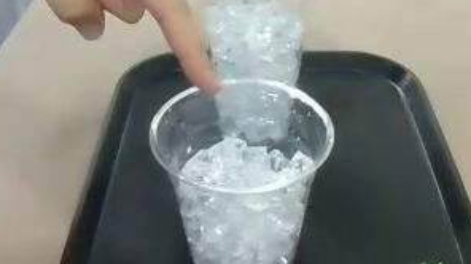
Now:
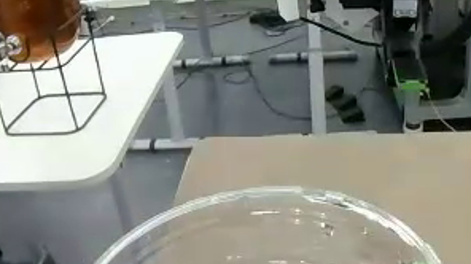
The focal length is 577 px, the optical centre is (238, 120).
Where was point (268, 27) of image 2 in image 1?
out of view
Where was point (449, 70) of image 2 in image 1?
out of view
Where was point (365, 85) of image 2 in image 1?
out of view
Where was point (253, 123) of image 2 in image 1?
out of view
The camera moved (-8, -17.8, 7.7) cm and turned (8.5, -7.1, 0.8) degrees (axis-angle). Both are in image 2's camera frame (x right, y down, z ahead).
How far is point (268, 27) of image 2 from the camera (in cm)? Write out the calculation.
In image 1: out of view, so can't triangulate
Depth by eye ≈ 374.6 cm
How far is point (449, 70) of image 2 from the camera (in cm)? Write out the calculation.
In image 1: out of view, so can't triangulate
Depth by eye ≈ 249.2 cm
